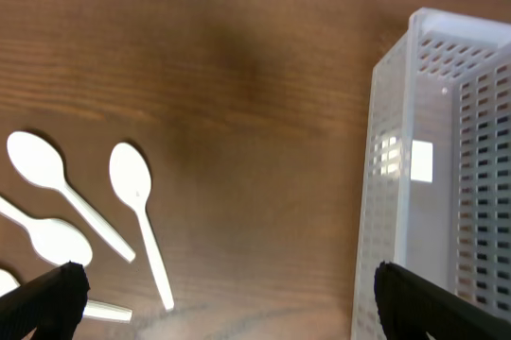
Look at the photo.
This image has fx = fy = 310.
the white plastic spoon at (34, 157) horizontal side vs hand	Left
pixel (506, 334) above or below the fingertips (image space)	Below
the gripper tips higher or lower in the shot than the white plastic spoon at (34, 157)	Lower
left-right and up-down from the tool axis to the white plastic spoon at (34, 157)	19 centimetres left, then 5 centimetres down
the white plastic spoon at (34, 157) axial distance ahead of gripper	21 centimetres
